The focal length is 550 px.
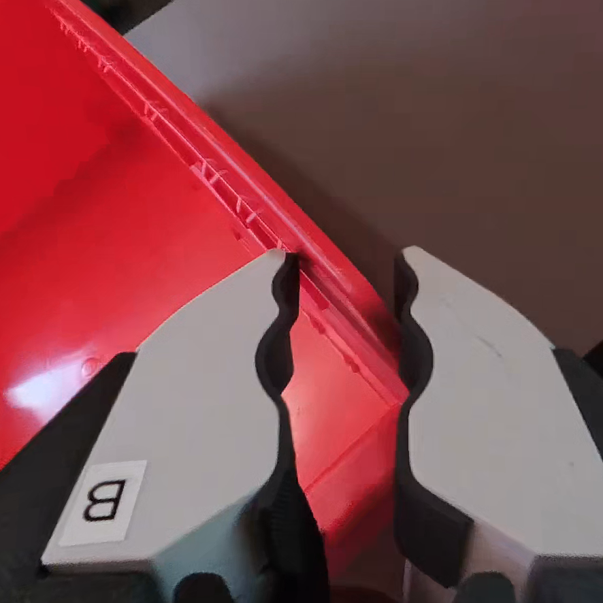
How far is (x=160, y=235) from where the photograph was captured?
0.280 metres

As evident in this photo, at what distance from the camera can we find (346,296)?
12.6 cm

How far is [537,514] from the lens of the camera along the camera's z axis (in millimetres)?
68

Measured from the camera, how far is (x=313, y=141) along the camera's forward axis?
0.906 feet

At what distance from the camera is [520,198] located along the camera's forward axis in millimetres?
214

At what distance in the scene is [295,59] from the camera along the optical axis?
0.309 metres

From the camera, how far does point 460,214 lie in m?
0.223

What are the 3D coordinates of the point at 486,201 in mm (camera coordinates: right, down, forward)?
(78, -42, 220)

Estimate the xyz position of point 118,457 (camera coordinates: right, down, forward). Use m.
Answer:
(-0.026, 0.022, 0.082)

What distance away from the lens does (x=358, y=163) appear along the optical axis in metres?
0.258

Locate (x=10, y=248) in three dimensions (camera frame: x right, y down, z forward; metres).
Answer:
(-0.162, -0.031, 0.329)

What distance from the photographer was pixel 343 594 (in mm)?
60
